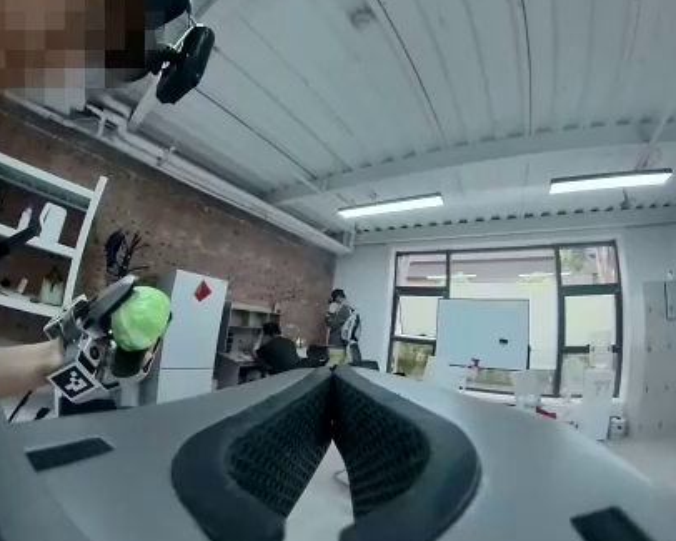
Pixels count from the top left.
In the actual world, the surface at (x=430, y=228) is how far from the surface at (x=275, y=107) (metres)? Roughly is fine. Approximately 3.00 m.
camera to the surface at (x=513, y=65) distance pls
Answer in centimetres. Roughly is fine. Approximately 110 cm.
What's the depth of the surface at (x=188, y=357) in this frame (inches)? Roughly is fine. Approximately 78 in.
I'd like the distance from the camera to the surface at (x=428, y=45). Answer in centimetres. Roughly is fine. Approximately 111 cm.
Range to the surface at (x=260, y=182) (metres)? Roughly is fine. Approximately 3.09 m.
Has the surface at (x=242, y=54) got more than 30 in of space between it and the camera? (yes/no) Yes.
